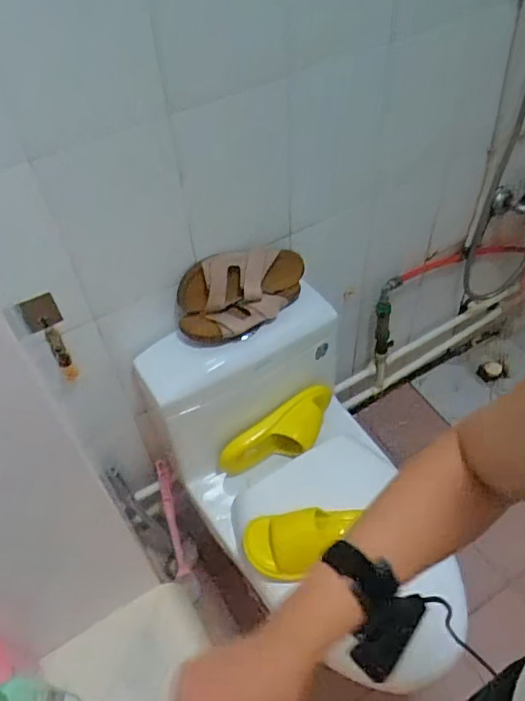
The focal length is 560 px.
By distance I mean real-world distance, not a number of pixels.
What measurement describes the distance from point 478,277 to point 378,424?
512 mm

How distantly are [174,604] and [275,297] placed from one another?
621 mm

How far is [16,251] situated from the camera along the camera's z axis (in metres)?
0.793

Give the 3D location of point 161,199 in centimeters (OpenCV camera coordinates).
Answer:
(-15.8, -23.7, 87.6)

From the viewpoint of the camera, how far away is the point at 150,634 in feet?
3.446

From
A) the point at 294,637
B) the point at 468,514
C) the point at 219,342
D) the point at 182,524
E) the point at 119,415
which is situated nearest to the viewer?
the point at 294,637

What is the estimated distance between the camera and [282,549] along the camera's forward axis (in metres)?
0.971

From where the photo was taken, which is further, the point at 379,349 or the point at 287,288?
the point at 379,349

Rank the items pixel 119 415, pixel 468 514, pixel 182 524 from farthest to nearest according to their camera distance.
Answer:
pixel 182 524 → pixel 119 415 → pixel 468 514

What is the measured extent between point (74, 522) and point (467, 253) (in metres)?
1.119

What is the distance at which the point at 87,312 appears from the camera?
914mm

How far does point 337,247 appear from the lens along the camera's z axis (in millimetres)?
1180

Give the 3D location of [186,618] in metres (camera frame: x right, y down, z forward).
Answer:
(-0.148, 0.519, 1.082)

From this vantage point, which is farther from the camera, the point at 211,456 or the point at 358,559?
the point at 211,456

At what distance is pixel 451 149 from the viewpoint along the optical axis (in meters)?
1.151

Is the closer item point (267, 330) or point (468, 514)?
point (468, 514)

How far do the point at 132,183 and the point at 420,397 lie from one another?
1174mm

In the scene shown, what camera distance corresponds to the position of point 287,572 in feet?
3.124

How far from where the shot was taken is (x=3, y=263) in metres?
0.798

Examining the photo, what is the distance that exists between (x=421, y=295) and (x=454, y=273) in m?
0.104

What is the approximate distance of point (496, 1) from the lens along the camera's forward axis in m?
0.948

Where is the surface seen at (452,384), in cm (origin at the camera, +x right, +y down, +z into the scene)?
(58.6, 10.5, 171.9)

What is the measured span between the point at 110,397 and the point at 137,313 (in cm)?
17.7
